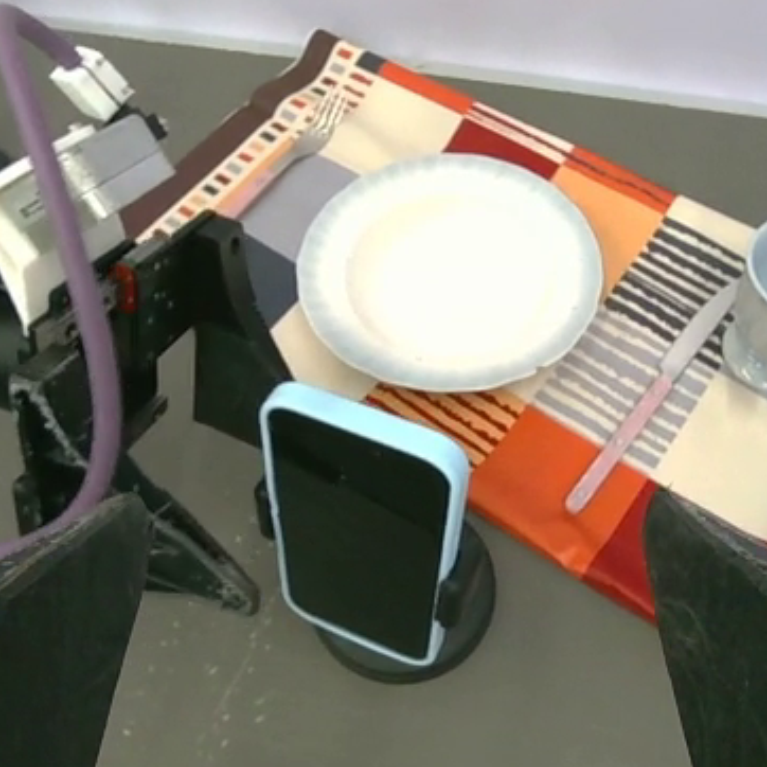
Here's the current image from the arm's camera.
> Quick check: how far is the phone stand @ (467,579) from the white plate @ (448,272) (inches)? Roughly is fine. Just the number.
13
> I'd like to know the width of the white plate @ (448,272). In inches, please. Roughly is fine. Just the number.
8
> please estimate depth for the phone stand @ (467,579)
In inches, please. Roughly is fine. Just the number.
12
